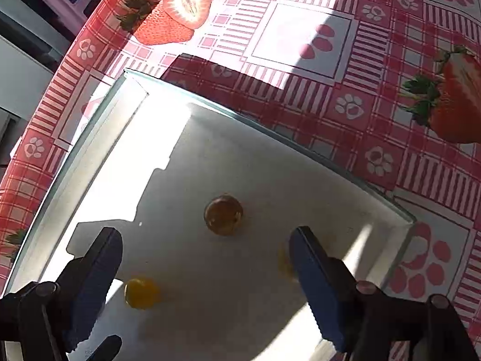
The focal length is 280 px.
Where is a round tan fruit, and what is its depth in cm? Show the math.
Position in the image: (223, 213)
Edge pixels: (212, 231), (234, 198)
Apparent size = √((234 - 212)² + (231 - 198)²) = 40 px
Real size ≈ 2.4 cm
Depth = focal length × real size / apparent size = 280 × 2.4 / 40 = 16.8 cm
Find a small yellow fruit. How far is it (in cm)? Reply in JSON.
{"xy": [141, 291], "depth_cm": 15.8}
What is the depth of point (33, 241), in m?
0.190
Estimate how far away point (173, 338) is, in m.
0.158
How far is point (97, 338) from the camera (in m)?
0.175
